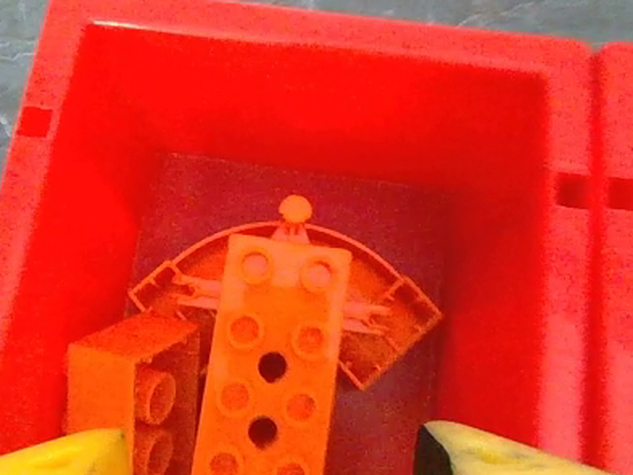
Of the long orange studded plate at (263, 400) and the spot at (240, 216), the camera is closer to the long orange studded plate at (263, 400).
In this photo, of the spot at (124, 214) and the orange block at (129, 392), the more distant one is the spot at (124, 214).
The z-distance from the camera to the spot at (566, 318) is 5 inches.
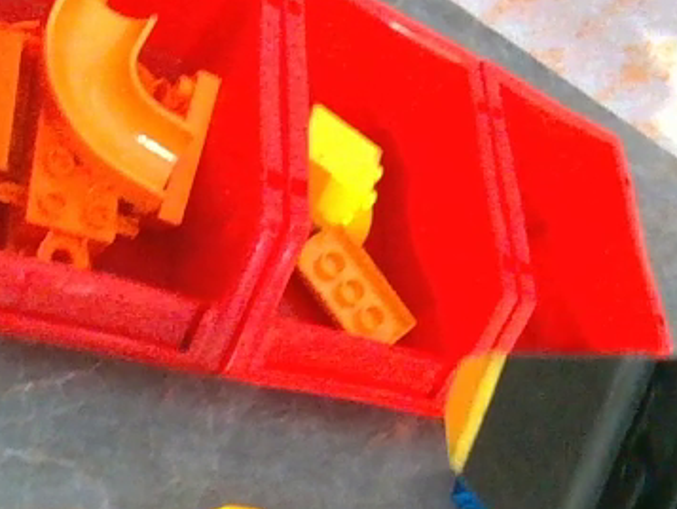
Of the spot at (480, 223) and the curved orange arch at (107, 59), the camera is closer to the curved orange arch at (107, 59).
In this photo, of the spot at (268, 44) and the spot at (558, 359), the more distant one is the spot at (268, 44).
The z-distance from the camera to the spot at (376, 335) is 14 inches.
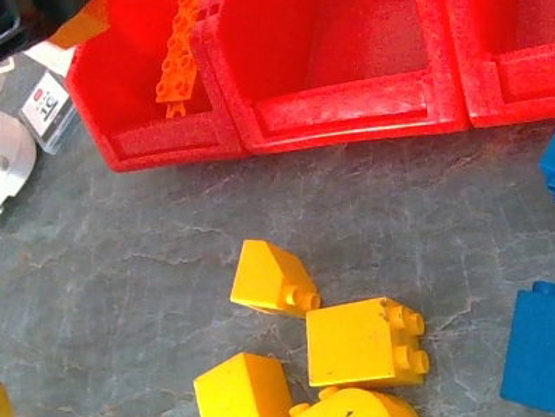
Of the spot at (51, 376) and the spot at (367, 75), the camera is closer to the spot at (367, 75).
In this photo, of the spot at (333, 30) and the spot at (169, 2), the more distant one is the spot at (169, 2).
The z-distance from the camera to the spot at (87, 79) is 14 inches.
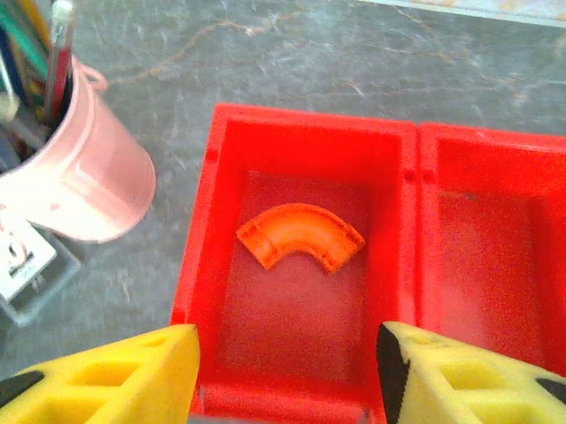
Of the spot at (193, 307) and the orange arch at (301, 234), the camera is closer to the spot at (193, 307).
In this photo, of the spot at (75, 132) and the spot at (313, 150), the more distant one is the spot at (313, 150).
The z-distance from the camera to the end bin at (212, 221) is 8 inches.
